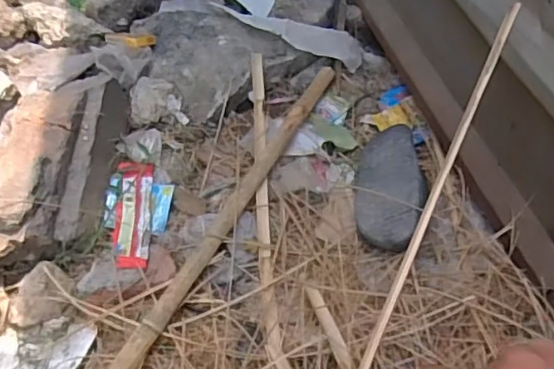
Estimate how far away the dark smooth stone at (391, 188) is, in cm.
98.2
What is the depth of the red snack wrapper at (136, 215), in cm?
96.6
